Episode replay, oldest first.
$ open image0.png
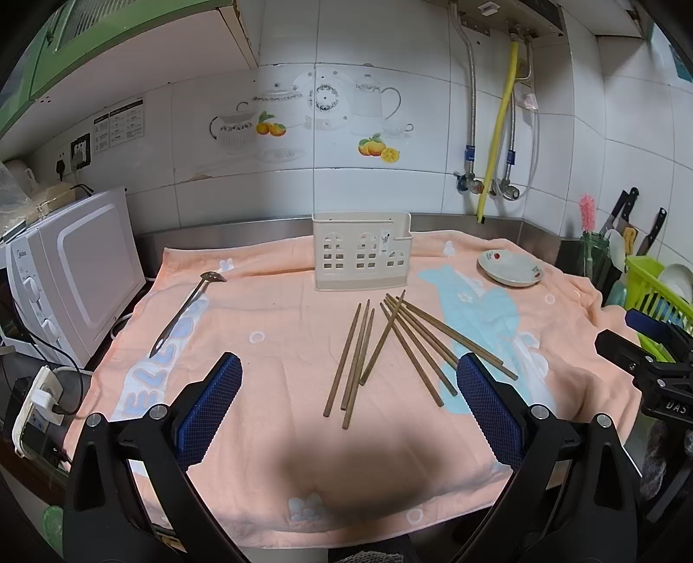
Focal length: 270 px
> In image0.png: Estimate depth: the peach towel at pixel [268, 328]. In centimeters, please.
41.5
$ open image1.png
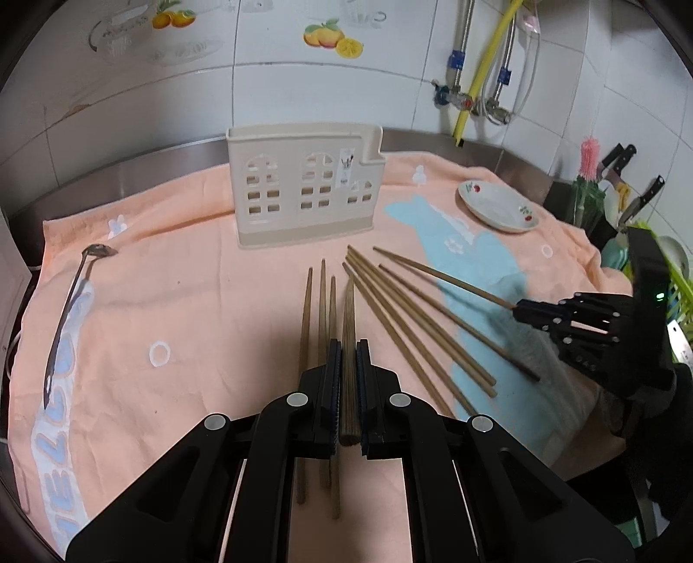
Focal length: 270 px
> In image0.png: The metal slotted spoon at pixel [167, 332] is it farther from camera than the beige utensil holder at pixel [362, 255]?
no
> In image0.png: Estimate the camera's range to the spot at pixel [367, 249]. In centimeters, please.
49.8
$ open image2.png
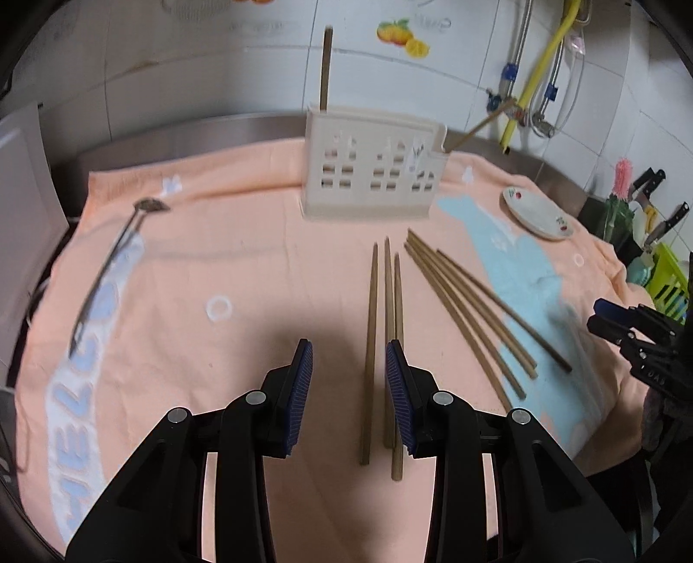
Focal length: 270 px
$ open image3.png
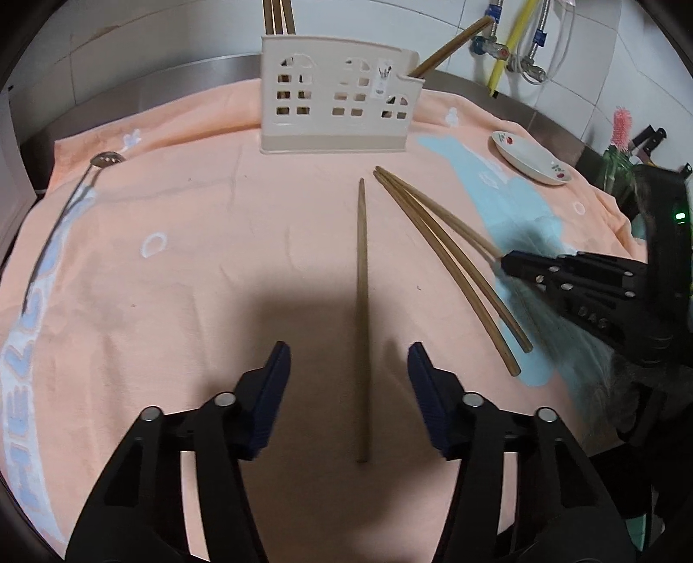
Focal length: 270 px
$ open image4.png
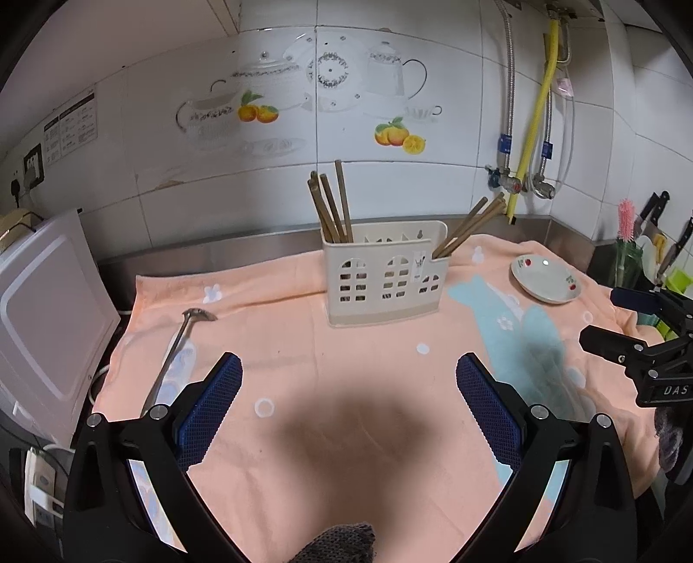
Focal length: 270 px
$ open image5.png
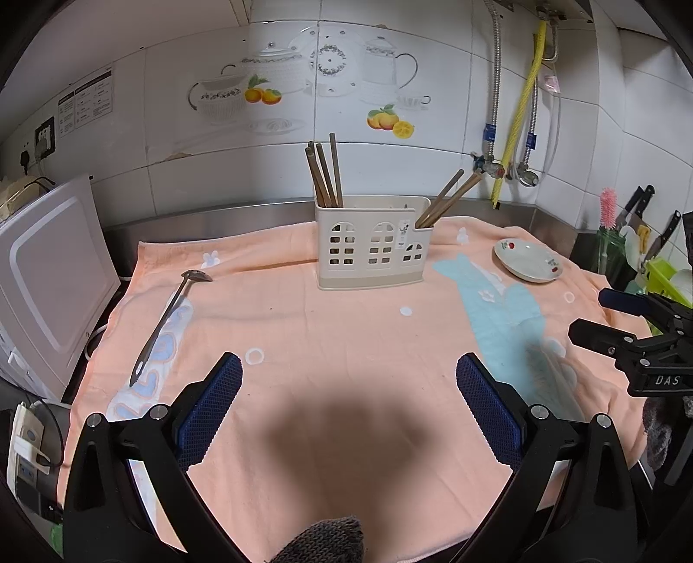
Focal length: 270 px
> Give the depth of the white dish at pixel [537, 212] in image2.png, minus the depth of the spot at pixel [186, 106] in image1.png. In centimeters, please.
22.6
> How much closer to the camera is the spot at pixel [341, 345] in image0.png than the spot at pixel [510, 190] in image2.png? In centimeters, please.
11.5
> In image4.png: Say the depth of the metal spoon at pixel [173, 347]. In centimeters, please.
32.5
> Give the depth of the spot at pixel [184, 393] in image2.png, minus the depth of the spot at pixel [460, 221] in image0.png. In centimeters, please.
-50.1
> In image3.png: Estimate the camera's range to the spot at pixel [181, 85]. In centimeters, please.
24.2
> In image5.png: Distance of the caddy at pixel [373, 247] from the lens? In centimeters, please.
41.5
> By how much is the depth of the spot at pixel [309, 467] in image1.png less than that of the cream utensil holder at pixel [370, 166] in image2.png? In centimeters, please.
14.2
